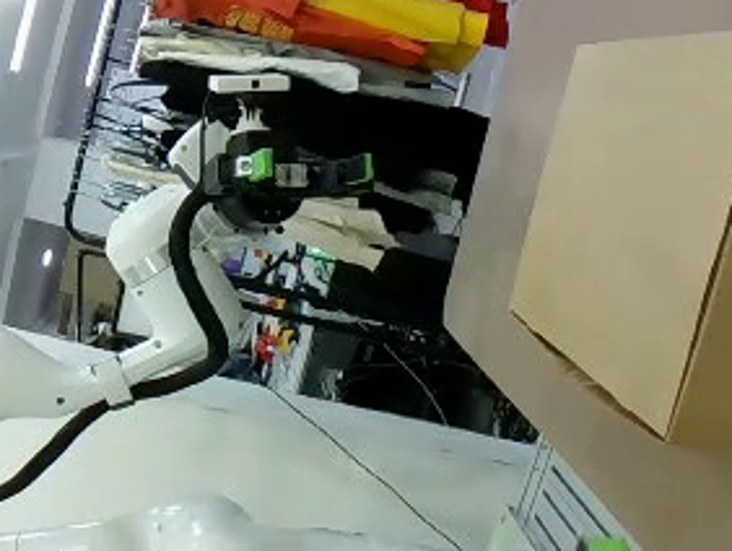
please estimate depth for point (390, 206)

About 2.19 m

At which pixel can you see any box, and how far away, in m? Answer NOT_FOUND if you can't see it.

(717, 240), 0.37 m

